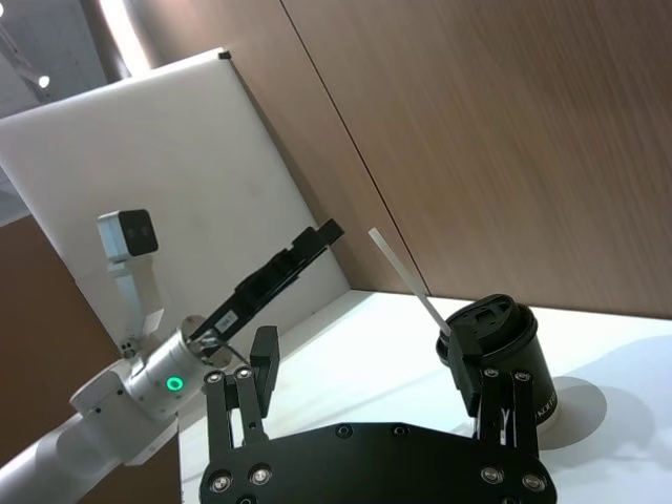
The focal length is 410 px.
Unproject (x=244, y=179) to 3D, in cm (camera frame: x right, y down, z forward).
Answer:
(-22.5, -17.5, 98.7)

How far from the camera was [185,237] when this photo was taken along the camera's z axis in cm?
92.6

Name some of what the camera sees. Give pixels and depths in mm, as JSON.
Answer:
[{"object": "cup", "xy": [501, 348], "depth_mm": 328}]

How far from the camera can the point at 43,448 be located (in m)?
0.356

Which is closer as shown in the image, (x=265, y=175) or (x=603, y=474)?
(x=603, y=474)

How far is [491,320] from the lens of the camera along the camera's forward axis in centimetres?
35.1

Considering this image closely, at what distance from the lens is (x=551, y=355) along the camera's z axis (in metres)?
0.442

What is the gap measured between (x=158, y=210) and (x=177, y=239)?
0.076 meters

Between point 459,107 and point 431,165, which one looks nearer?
point 459,107

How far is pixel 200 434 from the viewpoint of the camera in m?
0.707

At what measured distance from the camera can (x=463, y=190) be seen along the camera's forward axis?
1.820 feet

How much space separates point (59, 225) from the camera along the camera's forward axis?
0.817 meters

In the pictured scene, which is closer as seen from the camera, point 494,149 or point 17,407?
point 494,149

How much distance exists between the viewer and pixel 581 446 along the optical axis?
0.320 m

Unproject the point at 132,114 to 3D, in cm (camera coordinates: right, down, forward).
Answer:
(-44.1, -29.5, 88.0)

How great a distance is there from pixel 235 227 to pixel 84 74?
3.259 m

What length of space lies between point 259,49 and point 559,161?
660 millimetres

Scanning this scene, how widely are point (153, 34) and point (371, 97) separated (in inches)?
49.08
